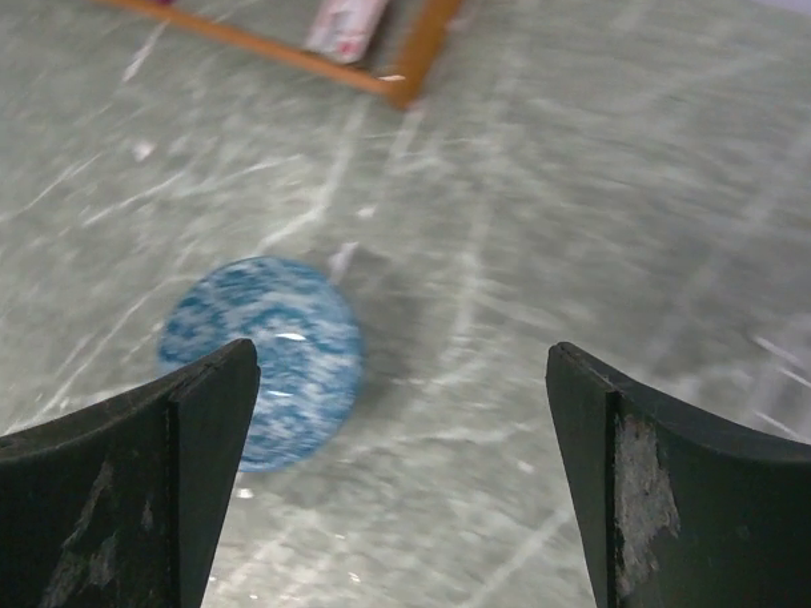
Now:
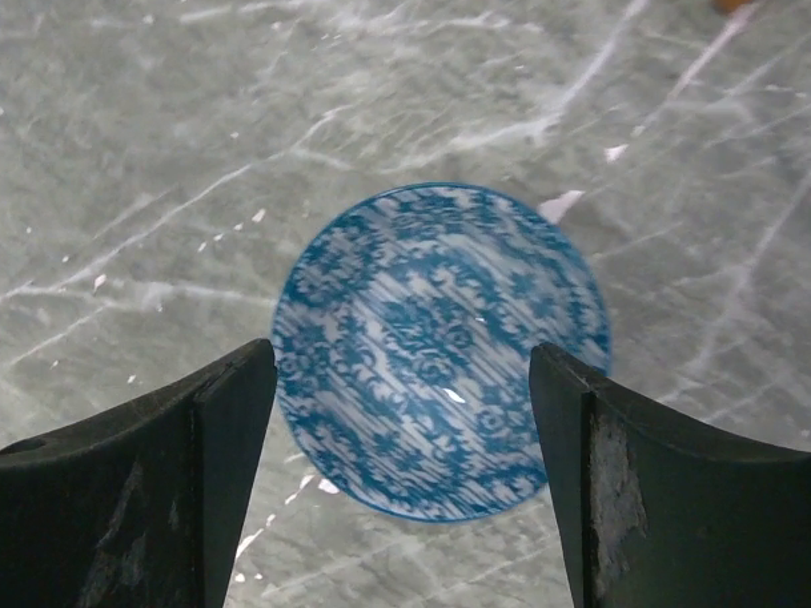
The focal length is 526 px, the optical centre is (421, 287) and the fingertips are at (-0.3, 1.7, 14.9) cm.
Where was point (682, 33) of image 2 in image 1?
[385, 130]
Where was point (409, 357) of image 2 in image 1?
[270, 382]
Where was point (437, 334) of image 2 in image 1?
[284, 362]
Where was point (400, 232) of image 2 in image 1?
[232, 302]
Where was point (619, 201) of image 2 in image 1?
[378, 240]
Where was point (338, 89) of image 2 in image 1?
[189, 232]
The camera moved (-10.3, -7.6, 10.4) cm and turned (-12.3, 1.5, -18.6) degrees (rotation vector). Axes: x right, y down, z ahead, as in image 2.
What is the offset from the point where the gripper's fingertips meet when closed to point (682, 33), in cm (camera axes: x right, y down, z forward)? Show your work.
In image 1: (385, 130)
Lens distortion: small
Without the rotation = (385, 130) rotated by (12.3, -1.5, 18.6) degrees = (444, -8)
Parallax in x = 444 - 682 = -238 px
Pixels from centre = 444 - 421 = 23 px
Depth = (focal length × move right - pixels from centre × move ahead) / parallax = (526 × (-10.3) - 23 × 10.4) / (-238) = (-5417.8 - 239.2) / (-238) = -5657 / (-238) = 23.8 cm
Right of the camera ≈ 12.0 cm
Down from the camera ≈ -11.7 cm
From the fingertips = (right, down, depth) - fingertips = (12.0, -11.7, 23.8) - (-0.3, 1.7, 14.9) = (12.3, -13.4, 8.9) cm
Between the fingers? no
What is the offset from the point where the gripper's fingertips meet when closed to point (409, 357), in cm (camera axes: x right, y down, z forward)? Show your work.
In image 1: (270, 382)
Lens distortion: small
Without the rotation = (270, 382) rotated by (12.3, -1.5, 18.6) degrees = (252, 215)
Parallax in x = 252 - 409 = -157 px
Pixels from centre = 252 - 421 = -169 px
Depth = (focal length × move right - pixels from centre × move ahead) / parallax = (526 × (-10.3) - (-169) × 10.4) / (-157) = (-5417.8 - (-1757.6)) / (-157) = -3660.2 / (-157) = 23.3 cm
Right of the camera = (x - centre x) × depth / focal length = (409 - 421) × 23.3 / 526 = -0.5 cm
Down from the camera = (y - centre y) × depth / focal length = (357 - 287) × 23.3 / 526 = 3.1 cm
From the fingertips = (right, down, depth) - fingertips = (-0.5, 3.1, 23.3) - (-0.3, 1.7, 14.9) = (-0.2, 1.4, 8.4) cm
Between the fingers? no
